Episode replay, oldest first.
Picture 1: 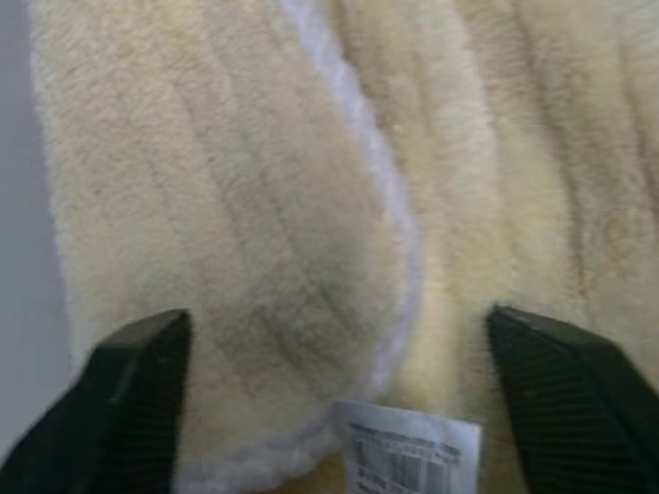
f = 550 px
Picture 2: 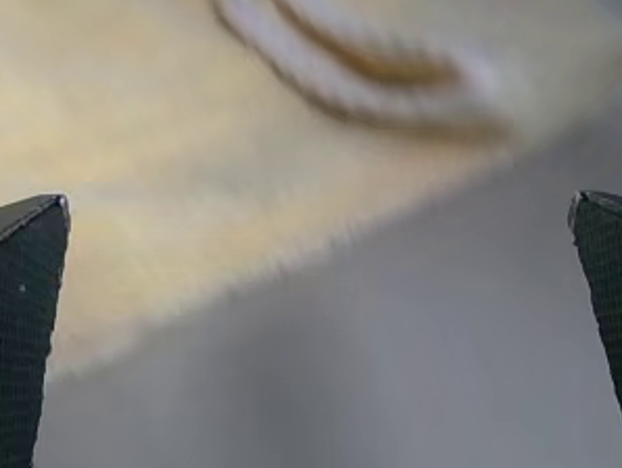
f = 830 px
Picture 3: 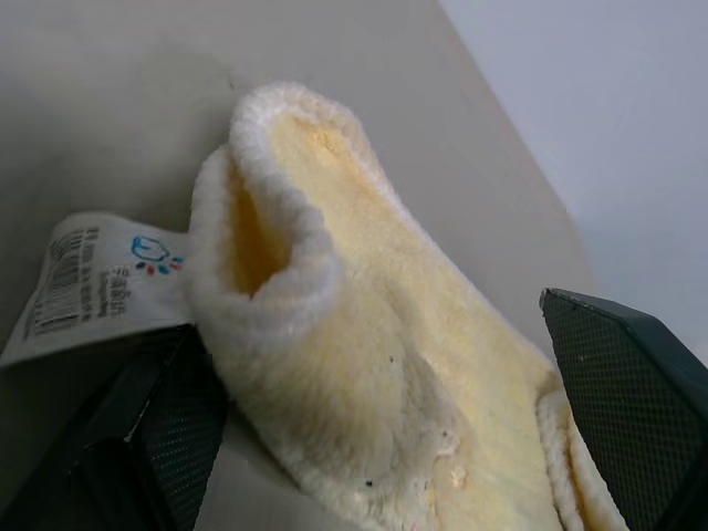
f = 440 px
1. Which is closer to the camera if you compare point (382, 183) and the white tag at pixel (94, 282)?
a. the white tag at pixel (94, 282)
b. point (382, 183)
a
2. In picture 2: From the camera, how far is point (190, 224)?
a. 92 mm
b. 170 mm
b
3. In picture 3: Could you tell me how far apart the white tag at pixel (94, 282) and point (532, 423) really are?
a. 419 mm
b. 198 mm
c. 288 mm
b
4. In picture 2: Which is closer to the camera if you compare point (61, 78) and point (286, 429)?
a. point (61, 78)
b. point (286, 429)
b
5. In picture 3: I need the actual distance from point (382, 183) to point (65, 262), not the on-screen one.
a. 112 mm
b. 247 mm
a
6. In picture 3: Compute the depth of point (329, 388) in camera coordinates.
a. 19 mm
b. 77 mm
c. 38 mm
b
